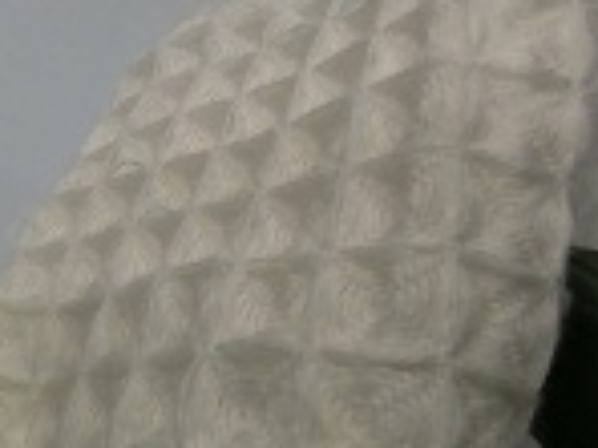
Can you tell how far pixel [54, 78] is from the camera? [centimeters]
18.6 centimeters
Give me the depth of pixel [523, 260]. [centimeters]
7.7 centimeters
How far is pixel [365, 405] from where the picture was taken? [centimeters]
7.3 centimeters
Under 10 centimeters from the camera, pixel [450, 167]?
yes
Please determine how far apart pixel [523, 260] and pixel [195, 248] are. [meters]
0.031 meters
